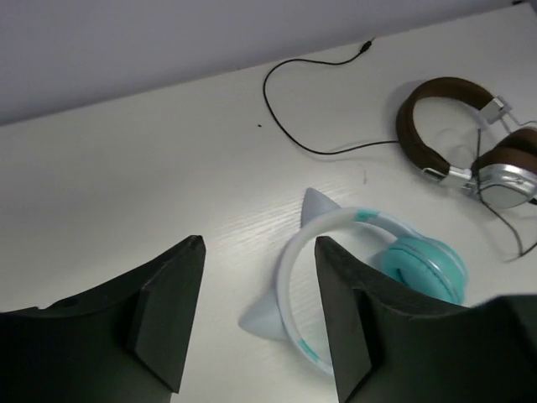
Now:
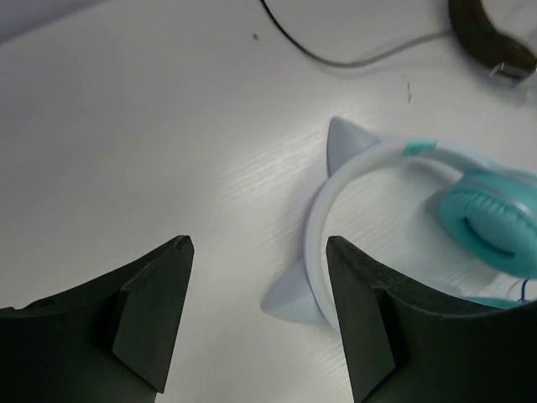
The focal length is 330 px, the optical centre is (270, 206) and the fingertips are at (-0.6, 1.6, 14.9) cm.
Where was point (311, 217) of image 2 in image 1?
[284, 257]
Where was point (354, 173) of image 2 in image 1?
[320, 228]
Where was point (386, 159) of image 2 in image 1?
[344, 220]
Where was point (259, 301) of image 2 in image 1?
[238, 318]
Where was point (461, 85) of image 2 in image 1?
[402, 177]
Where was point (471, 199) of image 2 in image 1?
[400, 254]
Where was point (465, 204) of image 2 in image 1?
[398, 258]
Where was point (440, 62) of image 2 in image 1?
[389, 160]
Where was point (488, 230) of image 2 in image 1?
[413, 279]
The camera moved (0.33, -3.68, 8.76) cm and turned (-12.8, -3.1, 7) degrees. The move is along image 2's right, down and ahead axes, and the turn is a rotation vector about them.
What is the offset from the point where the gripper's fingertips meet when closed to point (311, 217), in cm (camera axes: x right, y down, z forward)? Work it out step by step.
Match in image 1: (284, 257)
Lens distortion: small
With the camera's turn undone = (284, 257) rotated by (12.8, 3.1, -7) degrees = (303, 180)
Shift in y = 180 - 217 = -37 px
Pixels from centre = 180 - 206 = -26 px
Depth = (focal length · move down - pixels from centre · move ahead) / shift = (330 · (-3.68) - (-26) · 8.76) / (-37) = (-1214.4 - (-227.76)) / (-37) = -986.64 / (-37) = 26.7 cm
Right of the camera = (x - centre x) · depth / focal length = (311 - 270) · 26.7 / 330 = 3.3 cm
Down from the camera = (y - centre y) · depth / focal length = (217 - 206) · 26.7 / 330 = 0.9 cm
From the fingertips = (right, down, depth) - fingertips = (3.3, 0.9, 26.7) - (-0.6, 1.6, 14.9) = (3.9, -0.7, 11.8) cm
Would the fingertips close on that exact spot? no
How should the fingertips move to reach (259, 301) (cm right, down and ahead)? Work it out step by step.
Match in image 1: (238, 318)
Lens distortion: small
With the camera's turn undone = (238, 318) rotated by (12.8, 3.1, -7) degrees = (266, 242)
Shift in y = 242 - 301 = -59 px
Pixels from centre = 242 - 206 = 36 px
Depth = (focal length · move down - pixels from centre · move ahead) / shift = (330 · (-3.68) - 36 · 8.76) / (-59) = (-1214.4 - 315.36) / (-59) = -1529.76 / (-59) = 25.9 cm
Right of the camera = (x - centre x) · depth / focal length = (259 - 270) · 25.9 / 330 = -0.9 cm
Down from the camera = (y - centre y) · depth / focal length = (301 - 206) · 25.9 / 330 = 7.5 cm
From the fingertips = (right, down, depth) - fingertips = (-0.9, 7.5, 25.9) - (-0.6, 1.6, 14.9) = (-0.3, 5.9, 11.0) cm
Would the fingertips close on that exact spot? no
